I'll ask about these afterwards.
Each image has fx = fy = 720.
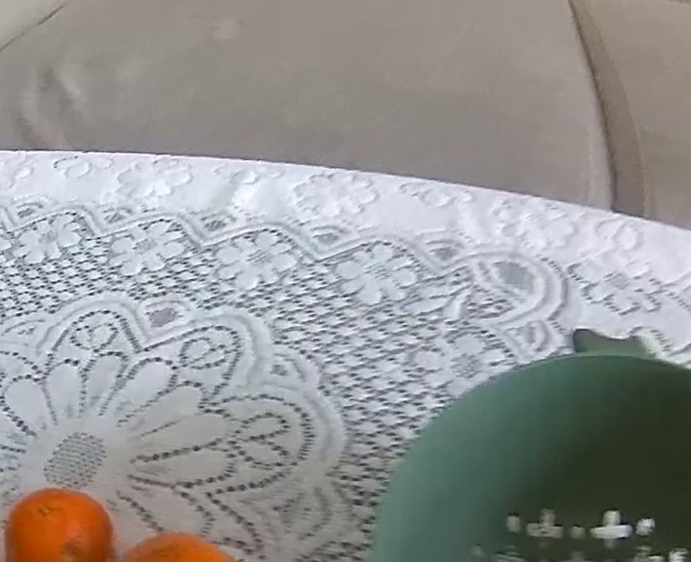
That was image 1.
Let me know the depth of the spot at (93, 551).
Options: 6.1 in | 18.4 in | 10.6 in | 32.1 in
10.6 in
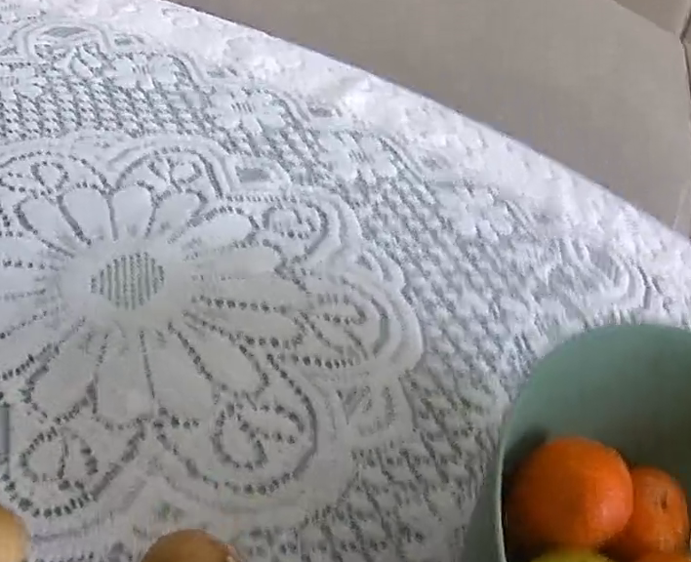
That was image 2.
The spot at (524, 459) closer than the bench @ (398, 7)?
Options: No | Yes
Yes
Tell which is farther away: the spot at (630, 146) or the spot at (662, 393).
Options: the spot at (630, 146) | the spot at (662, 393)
the spot at (630, 146)
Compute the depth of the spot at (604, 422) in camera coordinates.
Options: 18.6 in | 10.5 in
10.5 in
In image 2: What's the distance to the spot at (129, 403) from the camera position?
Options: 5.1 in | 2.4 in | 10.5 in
10.5 in
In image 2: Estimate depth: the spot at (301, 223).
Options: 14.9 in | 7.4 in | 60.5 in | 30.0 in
14.9 in
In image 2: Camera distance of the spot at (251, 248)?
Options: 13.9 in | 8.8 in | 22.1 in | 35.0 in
13.9 in
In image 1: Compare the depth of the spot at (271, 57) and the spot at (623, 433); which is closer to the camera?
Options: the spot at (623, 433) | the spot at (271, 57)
the spot at (623, 433)
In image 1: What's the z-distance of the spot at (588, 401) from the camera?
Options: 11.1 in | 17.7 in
11.1 in
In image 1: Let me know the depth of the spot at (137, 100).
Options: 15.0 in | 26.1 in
26.1 in
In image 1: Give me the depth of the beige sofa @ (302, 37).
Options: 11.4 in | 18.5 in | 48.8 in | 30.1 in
30.1 in
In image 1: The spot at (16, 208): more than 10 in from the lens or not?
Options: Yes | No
Yes
